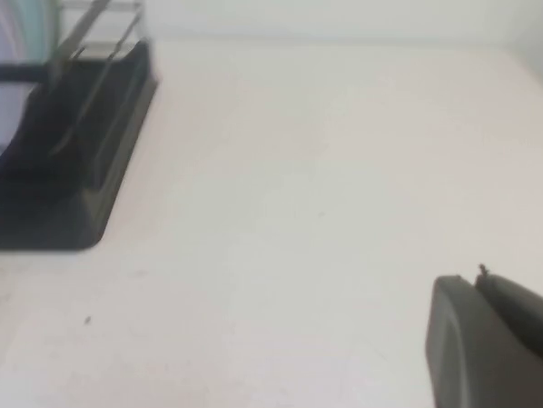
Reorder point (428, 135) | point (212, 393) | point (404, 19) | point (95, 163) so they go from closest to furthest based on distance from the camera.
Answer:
point (212, 393) < point (95, 163) < point (428, 135) < point (404, 19)

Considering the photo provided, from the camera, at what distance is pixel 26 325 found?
1.078 feet

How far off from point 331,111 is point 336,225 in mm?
200

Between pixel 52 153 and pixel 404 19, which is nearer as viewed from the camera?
pixel 52 153

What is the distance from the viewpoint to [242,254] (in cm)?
38.5

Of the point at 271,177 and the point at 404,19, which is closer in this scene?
the point at 271,177

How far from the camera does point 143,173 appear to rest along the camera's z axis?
472mm

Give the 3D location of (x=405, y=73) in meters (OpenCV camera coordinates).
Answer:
(0.161, -0.157, 0.668)

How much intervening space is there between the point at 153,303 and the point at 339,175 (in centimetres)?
20.5

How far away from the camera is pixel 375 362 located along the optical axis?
310 millimetres

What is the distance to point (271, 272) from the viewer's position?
14.60 inches

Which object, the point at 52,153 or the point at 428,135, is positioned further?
the point at 428,135

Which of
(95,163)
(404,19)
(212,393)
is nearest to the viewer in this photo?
(212,393)

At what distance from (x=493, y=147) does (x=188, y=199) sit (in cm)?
28.8

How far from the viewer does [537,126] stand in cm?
55.6

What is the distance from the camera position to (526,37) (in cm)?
74.7

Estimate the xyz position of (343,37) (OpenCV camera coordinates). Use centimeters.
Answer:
(9.7, -22.5, 75.1)

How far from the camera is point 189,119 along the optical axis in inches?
21.93

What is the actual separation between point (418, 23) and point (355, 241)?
45.2cm

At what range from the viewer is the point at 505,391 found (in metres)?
0.07

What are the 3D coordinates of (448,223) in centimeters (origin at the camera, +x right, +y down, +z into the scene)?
(13.3, 1.5, 41.9)

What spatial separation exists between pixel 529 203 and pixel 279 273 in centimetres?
21.9

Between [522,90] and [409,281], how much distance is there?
0.37 m
